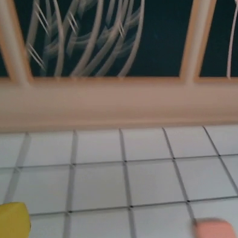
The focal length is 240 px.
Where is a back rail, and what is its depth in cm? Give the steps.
Location: (133, 105)
Edges: (144, 84), (145, 126)
Span in pixels = √((145 - 144)² + (126 - 84)²) = 42 px
Actual span ≈ 10.2 cm
Depth = focal length · actual span / span in pixels = 240 · 10.2 / 42 = 58.3 cm
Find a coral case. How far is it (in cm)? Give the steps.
Location: (215, 234)
Edges: (194, 236), (235, 233)
Span in pixels = √((235 - 194)² + (236 - 233)²) = 41 px
Actual span ≈ 6.1 cm
Depth = focal length · actual span / span in pixels = 240 · 6.1 / 41 = 35.7 cm
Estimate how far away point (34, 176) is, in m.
0.431
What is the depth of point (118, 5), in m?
0.417
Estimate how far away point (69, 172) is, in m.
0.443
